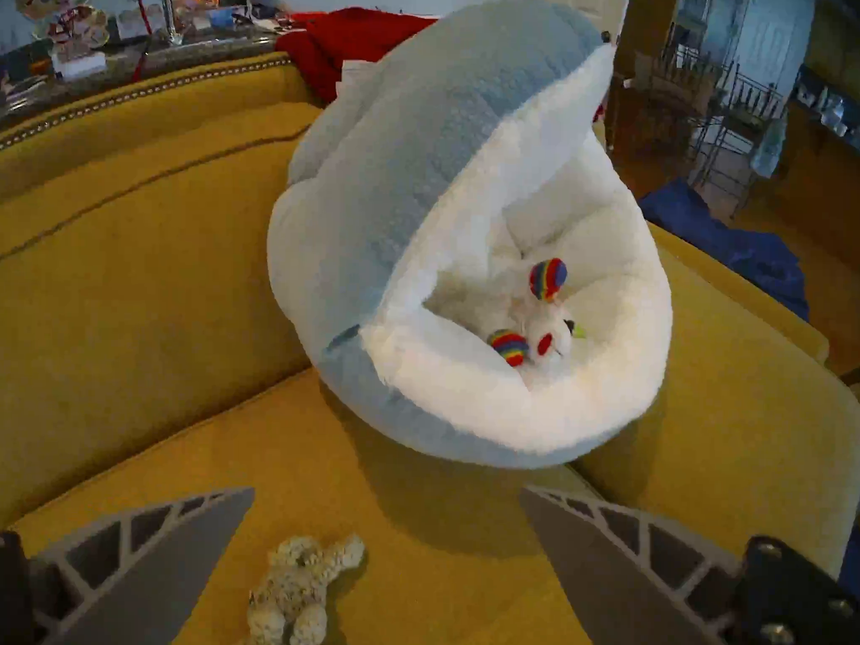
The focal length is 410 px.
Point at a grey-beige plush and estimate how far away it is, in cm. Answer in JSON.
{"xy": [290, 620], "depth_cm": 27.4}
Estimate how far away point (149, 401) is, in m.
0.419
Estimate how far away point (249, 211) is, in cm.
43.2
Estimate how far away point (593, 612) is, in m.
0.076
